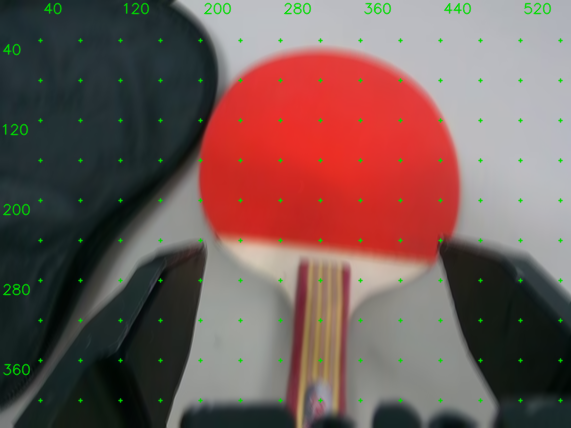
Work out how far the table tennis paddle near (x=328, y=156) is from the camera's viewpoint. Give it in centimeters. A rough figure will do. 20cm.
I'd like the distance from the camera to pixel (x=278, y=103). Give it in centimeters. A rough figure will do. 22cm.
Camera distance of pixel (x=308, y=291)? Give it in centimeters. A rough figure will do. 16cm.
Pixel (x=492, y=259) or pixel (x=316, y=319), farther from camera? Pixel (x=316, y=319).
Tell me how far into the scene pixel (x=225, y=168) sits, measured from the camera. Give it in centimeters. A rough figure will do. 20cm.
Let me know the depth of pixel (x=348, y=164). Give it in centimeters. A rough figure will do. 20cm.
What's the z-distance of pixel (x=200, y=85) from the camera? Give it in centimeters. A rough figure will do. 22cm.
